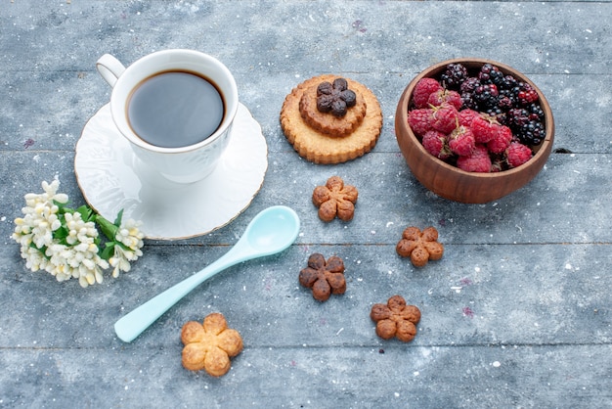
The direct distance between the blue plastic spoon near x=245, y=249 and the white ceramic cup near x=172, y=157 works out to 3.8 inches.
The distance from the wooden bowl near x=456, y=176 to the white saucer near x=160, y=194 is 8.5 inches.
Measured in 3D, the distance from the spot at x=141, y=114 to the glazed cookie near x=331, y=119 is 6.1 inches.
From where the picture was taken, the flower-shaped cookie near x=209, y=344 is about 29.6 inches away.
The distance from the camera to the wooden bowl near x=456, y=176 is 30.4 inches.
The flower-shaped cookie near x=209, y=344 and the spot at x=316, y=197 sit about 5.6 inches from each other.
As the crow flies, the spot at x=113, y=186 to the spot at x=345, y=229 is 6.9 inches.
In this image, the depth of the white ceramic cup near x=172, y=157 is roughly 29.0 inches.
